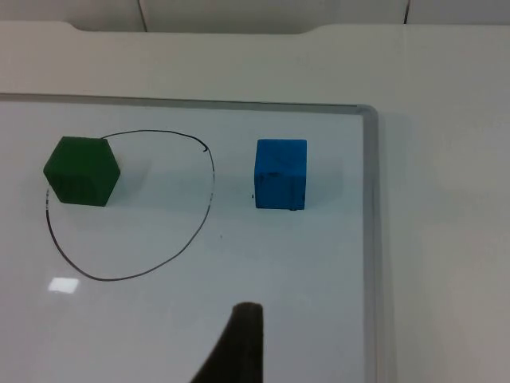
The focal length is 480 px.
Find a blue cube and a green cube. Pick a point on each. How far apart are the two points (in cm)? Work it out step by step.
Blue cube: pixel (280, 161), depth: about 44.6 cm
Green cube: pixel (82, 171), depth: about 45.9 cm
Offset in the image plane: about 18.6 cm
Depth offset = 45.9 - 44.6 = 1.3 cm
Total distance = sqrt(offset in the image plane^2 + depth offset^2) = sqrt(18.6^2 + 1.3^2) = 18.6 cm
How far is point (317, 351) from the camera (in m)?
0.378
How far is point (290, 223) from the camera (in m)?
0.462
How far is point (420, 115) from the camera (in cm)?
55.5
